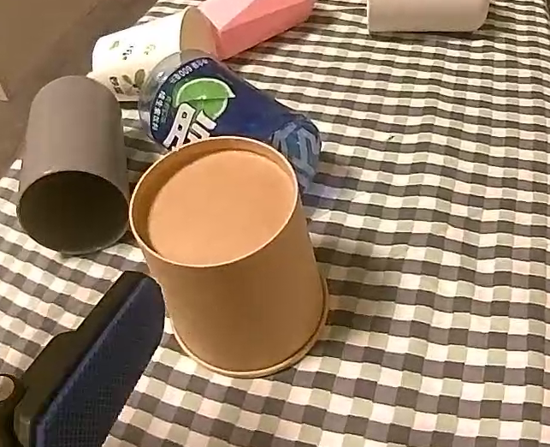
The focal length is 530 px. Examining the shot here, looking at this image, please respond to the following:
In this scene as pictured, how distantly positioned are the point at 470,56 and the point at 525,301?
232 mm

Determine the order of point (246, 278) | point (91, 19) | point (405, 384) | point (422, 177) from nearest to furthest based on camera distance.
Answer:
1. point (246, 278)
2. point (405, 384)
3. point (422, 177)
4. point (91, 19)

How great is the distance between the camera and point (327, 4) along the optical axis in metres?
0.47

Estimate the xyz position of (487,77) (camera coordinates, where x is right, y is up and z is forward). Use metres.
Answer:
(0.164, 0.112, 0.376)

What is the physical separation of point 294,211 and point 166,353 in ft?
0.38

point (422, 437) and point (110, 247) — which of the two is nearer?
point (422, 437)

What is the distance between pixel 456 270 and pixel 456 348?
4.7 cm

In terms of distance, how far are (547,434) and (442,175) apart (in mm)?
172

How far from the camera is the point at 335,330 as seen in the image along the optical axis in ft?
0.88

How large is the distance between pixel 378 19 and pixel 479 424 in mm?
319

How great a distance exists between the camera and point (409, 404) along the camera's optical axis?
237 mm

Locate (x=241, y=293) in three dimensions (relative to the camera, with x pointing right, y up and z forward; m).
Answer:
(-0.014, -0.028, 0.215)

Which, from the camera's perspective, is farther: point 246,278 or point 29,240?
point 29,240

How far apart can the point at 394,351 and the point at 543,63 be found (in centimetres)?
27.9

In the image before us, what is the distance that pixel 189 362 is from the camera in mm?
268

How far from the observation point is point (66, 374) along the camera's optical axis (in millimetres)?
82

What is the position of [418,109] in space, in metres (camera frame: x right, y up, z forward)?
(0.102, 0.081, 0.361)

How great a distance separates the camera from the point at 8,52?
1268mm

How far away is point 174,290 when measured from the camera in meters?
0.22

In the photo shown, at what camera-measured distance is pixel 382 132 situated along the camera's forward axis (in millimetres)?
352

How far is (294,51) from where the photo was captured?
0.43m

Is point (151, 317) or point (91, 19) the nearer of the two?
point (151, 317)

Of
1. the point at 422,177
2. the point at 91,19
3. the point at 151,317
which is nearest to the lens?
the point at 151,317
